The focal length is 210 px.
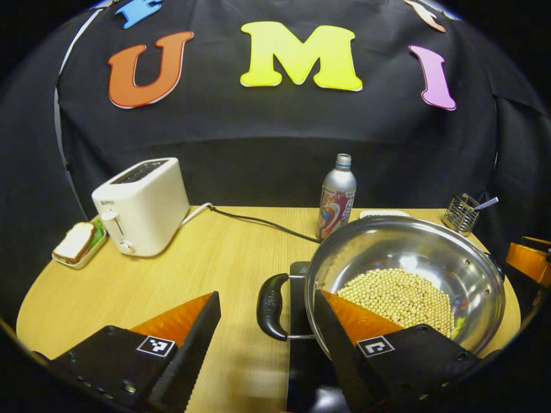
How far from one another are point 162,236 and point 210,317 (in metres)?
0.301

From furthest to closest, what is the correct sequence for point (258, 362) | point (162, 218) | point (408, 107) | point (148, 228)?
point (408, 107)
point (162, 218)
point (148, 228)
point (258, 362)

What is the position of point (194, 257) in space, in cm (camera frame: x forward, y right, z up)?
(35.2, -15.1, -10.8)

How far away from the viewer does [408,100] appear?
0.449 metres

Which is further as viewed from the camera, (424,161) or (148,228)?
(424,161)

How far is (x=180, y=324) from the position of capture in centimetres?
8.8

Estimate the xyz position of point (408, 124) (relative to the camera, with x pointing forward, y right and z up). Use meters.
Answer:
(0.490, 0.413, 0.292)

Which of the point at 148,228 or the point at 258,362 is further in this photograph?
the point at 148,228

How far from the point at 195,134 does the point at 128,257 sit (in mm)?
404

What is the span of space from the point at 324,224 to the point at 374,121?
403 millimetres

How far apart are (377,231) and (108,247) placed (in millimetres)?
536

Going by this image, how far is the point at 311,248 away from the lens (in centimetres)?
37.7

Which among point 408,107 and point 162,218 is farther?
point 408,107

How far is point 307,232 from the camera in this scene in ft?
1.378

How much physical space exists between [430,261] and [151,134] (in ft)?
2.435

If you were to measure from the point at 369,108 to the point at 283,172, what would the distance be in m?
0.341

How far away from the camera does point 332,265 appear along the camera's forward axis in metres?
0.231

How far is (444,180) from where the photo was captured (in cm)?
54.3

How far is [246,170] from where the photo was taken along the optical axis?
0.579 m

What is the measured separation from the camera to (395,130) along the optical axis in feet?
1.676

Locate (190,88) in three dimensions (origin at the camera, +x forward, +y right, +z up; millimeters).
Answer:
(452, -238, 380)

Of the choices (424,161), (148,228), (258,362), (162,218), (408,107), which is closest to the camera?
(258,362)

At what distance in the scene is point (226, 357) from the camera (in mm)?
183
